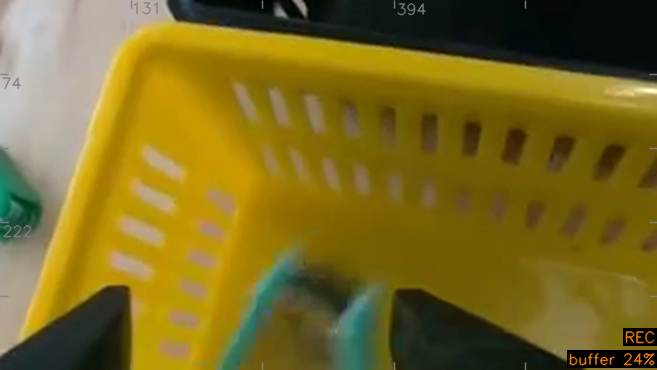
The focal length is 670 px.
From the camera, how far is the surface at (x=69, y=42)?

19.1 centimetres

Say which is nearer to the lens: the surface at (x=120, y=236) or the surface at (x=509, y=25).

the surface at (x=120, y=236)

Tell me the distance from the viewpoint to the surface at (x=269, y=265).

15.9 centimetres

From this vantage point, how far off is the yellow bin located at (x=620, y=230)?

13.6 centimetres

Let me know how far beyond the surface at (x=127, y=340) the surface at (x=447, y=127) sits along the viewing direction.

2.9 centimetres

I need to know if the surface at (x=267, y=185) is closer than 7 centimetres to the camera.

nope

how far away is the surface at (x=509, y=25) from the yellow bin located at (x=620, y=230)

5.8 centimetres

